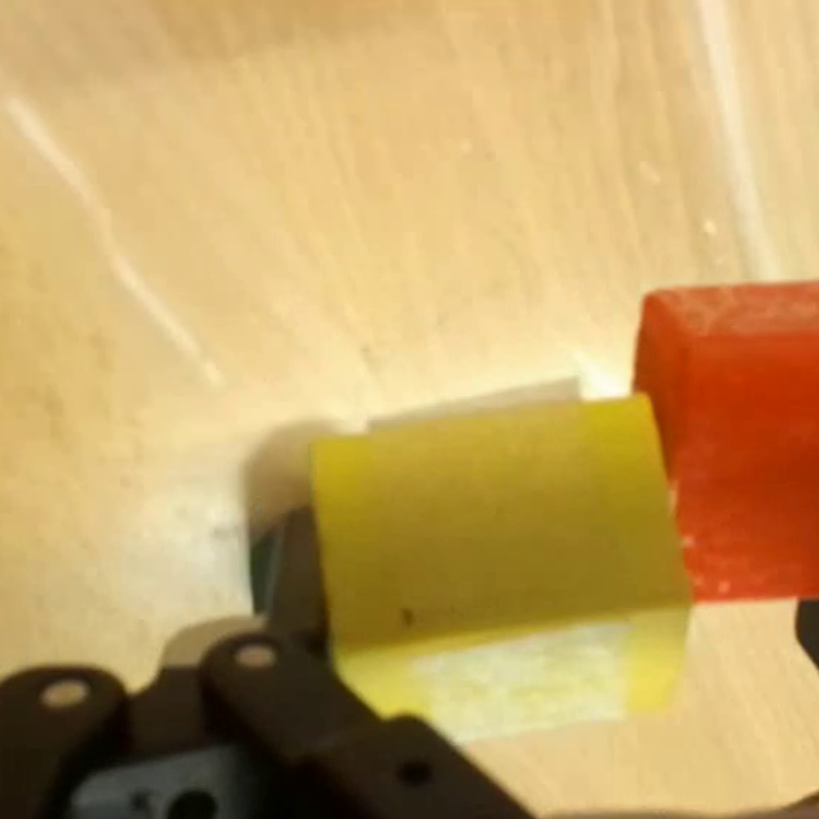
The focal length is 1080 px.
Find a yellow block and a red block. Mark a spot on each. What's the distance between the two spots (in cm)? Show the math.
Yellow block: at (492, 518), depth ≈ 13.5 cm
Red block: at (777, 454), depth ≈ 14.1 cm
Gap across the image ≈ 3.9 cm
Depth gap = 14.1 - 13.5 = 0.6 cm
Distance = √(gap across the image² + depth gap²) = √(3.9² + 0.6²) = 3.9 cm
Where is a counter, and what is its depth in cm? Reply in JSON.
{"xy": [417, 188], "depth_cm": 22.4}
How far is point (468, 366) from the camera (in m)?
0.247
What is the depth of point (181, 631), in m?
0.266
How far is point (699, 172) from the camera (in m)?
0.236
